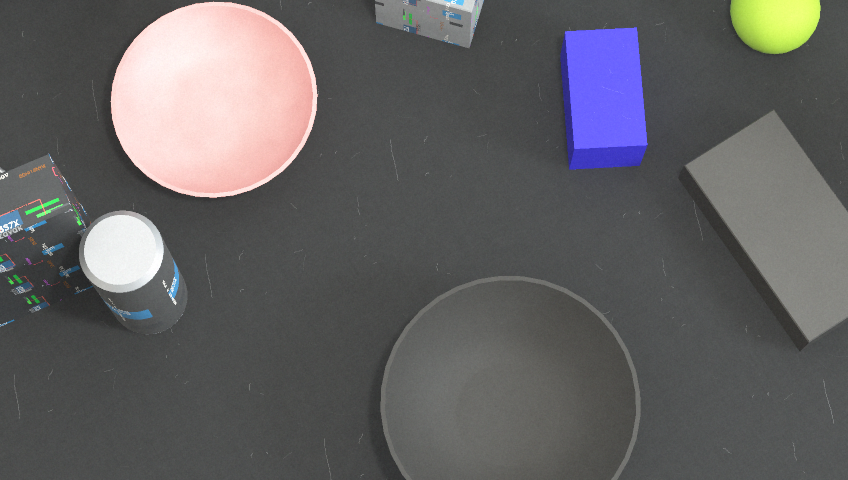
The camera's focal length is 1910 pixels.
**Question:** Tell me how far into the scene the bowl at pixel column 214, row 99 sits, measured from the camera. Report lengths in feet.
**Answer:** 4.4

**Question:** 2.2 feet — is the spot at column 591, row 460 closer than that to the camera? True or false?
**Answer:** false

**Question:** Is the block at pixel column 603, row 98 more than 3 feet from where the picture was taken? True or false?
**Answer:** true

